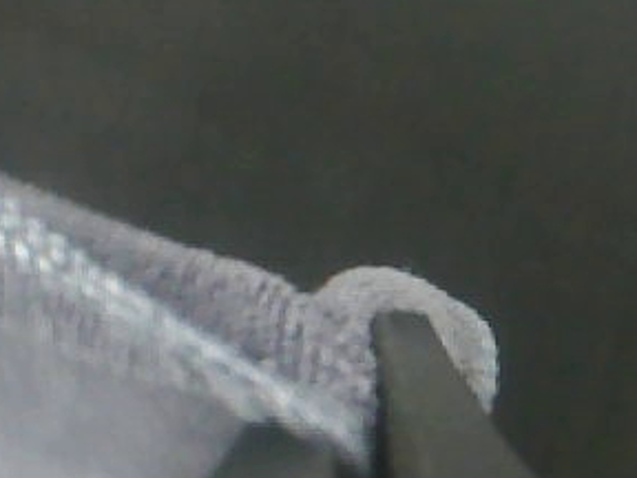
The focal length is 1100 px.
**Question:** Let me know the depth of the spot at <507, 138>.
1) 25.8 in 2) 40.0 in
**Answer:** 1

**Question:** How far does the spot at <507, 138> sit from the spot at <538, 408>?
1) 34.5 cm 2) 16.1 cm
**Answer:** 2

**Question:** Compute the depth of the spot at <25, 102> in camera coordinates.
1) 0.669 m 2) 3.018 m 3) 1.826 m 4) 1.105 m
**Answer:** 1

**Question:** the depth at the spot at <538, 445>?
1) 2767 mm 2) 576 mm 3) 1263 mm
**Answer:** 2

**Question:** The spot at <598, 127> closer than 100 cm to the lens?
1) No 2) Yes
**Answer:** 2

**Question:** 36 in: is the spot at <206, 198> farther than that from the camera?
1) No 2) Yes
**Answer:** 1

